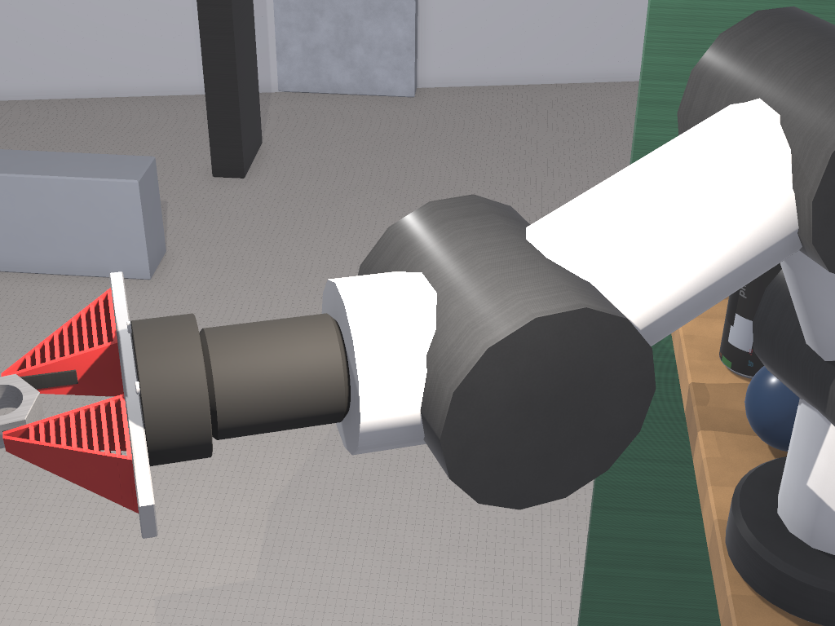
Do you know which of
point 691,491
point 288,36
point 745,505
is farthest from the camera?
point 288,36

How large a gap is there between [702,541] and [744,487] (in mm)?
898

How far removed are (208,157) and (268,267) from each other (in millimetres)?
658

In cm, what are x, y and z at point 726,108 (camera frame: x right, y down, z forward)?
(14.3, -9.5, 55.0)

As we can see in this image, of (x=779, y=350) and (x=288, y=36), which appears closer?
(x=779, y=350)

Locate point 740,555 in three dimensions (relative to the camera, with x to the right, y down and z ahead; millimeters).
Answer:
(196, 147, 718)

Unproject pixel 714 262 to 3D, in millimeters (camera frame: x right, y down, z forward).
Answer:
(128, -22, 510)

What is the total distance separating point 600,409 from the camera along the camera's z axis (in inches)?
19.21

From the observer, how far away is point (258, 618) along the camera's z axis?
6.047 feet

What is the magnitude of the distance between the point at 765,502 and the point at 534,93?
3112mm

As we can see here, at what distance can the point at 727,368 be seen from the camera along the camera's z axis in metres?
0.913

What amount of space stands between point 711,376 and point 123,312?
1.774 ft

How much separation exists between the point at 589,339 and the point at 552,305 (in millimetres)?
22

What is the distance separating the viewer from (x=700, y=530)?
62.69 inches

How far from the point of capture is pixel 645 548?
161.8 cm

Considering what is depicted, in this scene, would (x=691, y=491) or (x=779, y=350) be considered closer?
(x=779, y=350)

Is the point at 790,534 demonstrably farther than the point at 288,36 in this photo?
No

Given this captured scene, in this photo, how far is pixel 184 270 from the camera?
276.4cm

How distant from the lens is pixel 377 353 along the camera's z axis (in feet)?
1.540

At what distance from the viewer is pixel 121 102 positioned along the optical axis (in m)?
3.639

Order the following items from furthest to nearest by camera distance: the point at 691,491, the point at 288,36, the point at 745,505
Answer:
the point at 288,36
the point at 691,491
the point at 745,505

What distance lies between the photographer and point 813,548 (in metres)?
0.699

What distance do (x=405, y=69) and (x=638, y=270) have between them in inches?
127.32
